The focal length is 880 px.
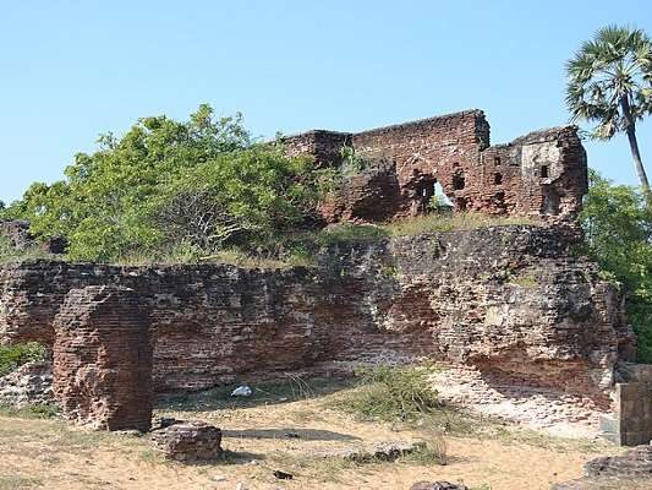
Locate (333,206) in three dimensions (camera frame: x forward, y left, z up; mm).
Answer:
(19474, -161, 853)

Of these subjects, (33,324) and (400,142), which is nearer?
(33,324)

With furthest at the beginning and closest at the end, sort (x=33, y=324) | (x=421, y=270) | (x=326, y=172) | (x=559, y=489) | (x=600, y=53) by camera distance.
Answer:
(x=600, y=53), (x=326, y=172), (x=421, y=270), (x=33, y=324), (x=559, y=489)

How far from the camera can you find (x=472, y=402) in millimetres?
14706

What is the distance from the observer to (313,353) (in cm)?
1619

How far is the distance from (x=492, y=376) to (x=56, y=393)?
23.0ft

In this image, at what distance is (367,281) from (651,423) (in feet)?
17.7

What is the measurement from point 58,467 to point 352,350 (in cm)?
790

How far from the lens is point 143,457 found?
32.2 ft

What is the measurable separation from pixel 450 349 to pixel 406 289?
1.39m

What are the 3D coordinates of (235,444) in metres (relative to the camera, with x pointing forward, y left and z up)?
(11.24, 1.16, -2.55)

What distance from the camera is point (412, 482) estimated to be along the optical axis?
404 inches

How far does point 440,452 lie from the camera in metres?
11.6

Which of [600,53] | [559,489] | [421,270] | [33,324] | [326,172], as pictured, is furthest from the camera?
[600,53]

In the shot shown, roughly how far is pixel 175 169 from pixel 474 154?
20.7 feet

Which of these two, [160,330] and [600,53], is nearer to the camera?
[160,330]

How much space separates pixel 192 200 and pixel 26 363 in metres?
5.33

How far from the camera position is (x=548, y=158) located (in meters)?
16.8

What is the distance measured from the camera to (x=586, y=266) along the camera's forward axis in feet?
47.0

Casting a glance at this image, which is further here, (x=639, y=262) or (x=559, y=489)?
(x=639, y=262)

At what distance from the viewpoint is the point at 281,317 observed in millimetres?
15809

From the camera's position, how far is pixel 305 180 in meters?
19.3

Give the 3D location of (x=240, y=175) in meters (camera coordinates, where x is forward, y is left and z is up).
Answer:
(17.34, 1.70, 1.37)
